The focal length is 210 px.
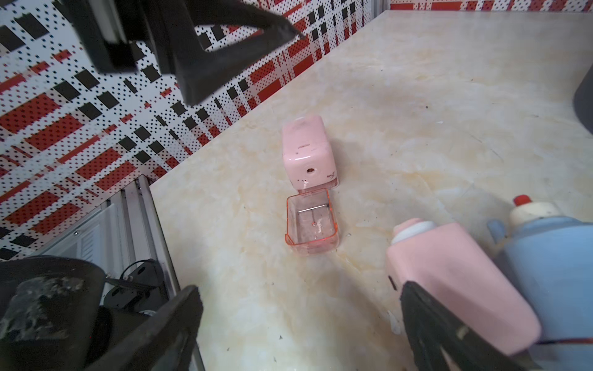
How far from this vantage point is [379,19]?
1.789 feet

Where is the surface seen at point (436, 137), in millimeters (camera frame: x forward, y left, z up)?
(279, -186, 57)

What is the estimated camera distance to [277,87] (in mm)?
533

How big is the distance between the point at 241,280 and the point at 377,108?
0.316 meters

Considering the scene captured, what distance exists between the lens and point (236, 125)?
43.9cm

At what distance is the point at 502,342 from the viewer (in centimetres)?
10.2

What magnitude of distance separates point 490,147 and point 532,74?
0.155m

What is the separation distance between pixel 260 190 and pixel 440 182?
23.5 centimetres

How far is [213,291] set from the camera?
0.242 metres

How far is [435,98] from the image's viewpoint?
1.055 ft

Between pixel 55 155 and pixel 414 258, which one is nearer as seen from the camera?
pixel 414 258

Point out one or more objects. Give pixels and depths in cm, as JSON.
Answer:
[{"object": "pink pencil sharpener", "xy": [310, 154], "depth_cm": 21.8}]

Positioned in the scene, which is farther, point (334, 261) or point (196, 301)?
point (334, 261)

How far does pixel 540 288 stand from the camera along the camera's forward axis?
10.9cm

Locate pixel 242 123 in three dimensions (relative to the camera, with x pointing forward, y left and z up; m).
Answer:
(0.435, 0.118, 0.115)

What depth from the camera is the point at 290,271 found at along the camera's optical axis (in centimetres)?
23.1

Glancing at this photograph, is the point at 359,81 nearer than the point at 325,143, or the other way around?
the point at 325,143

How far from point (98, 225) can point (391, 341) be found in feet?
1.570
